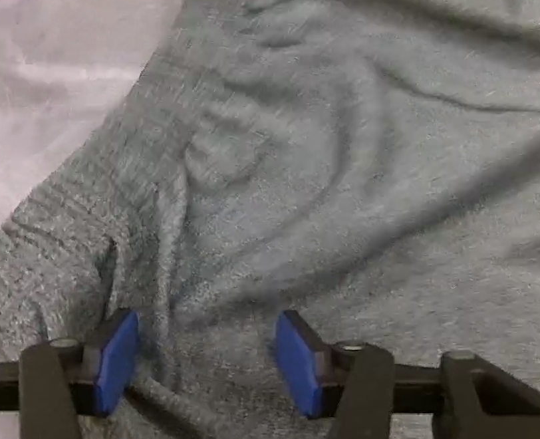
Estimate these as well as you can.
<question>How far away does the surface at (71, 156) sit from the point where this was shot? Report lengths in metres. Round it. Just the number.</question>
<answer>0.20</answer>
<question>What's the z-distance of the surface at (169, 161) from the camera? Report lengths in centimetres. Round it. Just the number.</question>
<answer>21</answer>
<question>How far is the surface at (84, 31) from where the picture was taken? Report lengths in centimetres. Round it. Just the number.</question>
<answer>28</answer>
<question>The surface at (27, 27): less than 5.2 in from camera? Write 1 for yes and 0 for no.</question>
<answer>0</answer>
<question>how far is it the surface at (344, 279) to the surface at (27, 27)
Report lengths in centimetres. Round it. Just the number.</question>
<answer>26</answer>
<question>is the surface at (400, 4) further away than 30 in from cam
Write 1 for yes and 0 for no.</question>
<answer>0</answer>
